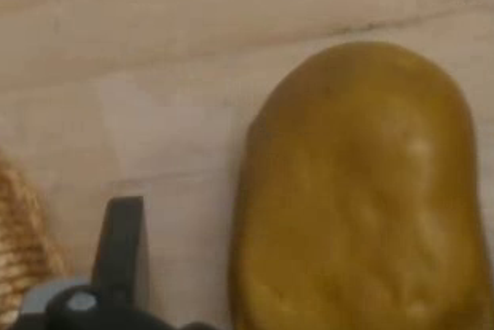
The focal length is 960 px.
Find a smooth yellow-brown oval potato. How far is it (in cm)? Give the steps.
Position in the image: (360, 206)
Opposite edges: (234, 220), (476, 197)
Span in the image = sqrt((476 - 234)^2 + (220 - 197)^2) = 243 px
Actual span ≈ 5.4 cm
Distance from the camera = focal length * actual span / span in the image = 960 * 5.4 / 243 = 21.3 cm
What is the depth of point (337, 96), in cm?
21.8
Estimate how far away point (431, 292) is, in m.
0.198
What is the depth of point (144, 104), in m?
0.281
